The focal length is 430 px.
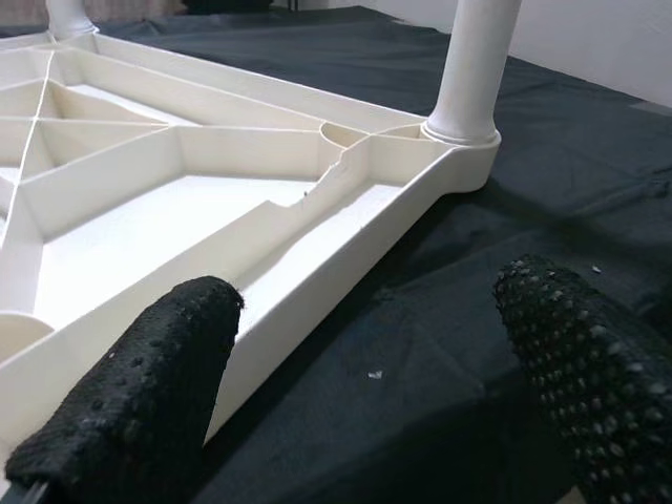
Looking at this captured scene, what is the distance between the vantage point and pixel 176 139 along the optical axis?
280 mm

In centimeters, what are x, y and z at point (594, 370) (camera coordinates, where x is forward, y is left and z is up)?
(6.9, -4.2, -1.9)

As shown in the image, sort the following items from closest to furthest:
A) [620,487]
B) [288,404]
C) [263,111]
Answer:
[620,487] → [288,404] → [263,111]

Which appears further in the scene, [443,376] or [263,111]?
[263,111]

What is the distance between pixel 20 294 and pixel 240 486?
0.390 feet

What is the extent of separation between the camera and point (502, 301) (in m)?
0.10

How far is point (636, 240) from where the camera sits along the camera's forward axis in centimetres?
25.9

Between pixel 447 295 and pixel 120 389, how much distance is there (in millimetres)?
173

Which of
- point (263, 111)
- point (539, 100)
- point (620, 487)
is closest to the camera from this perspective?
point (620, 487)

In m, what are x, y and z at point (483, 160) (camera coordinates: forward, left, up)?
(0.281, -0.095, 0.060)

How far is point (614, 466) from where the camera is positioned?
64mm

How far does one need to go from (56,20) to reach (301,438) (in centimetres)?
56.3

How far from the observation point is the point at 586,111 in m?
0.47

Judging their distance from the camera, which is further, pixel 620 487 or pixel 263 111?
pixel 263 111

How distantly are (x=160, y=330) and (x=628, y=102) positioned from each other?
607mm

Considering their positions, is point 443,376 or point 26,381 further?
point 443,376

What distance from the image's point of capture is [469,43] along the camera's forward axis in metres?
0.25

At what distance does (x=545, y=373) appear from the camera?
0.265 ft

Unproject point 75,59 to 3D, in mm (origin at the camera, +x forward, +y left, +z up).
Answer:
(440, 275, 200)

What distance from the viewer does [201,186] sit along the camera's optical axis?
0.914 feet

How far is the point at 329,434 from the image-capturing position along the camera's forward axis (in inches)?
6.05

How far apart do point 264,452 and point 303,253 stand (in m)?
0.09

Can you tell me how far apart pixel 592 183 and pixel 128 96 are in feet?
1.38
